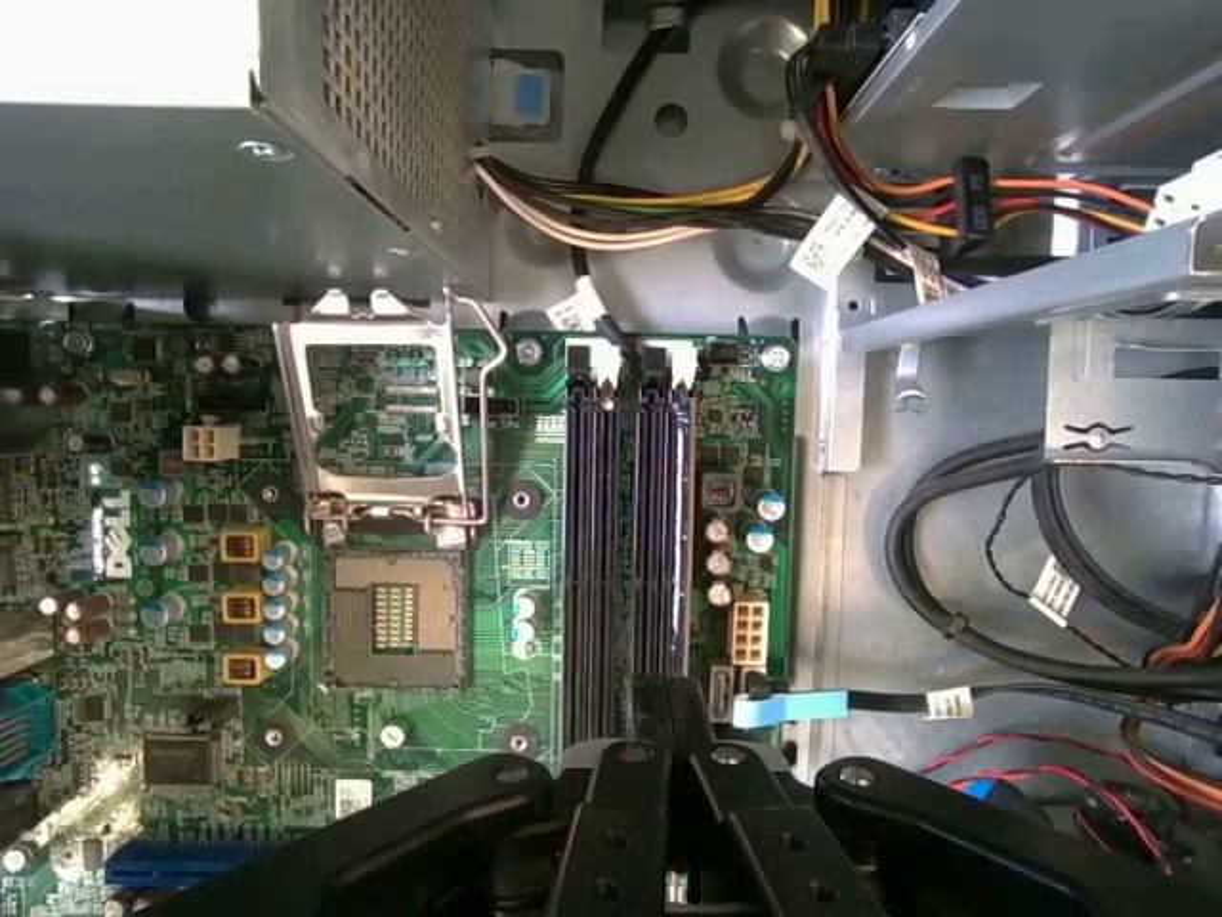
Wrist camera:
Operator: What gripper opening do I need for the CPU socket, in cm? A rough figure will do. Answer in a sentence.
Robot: The CPU socket is approximately 4 centimeters in width.
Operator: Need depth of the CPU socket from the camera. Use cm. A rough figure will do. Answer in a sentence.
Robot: In camera coordinates, the CPU socket has a depth of 23 centimeters.
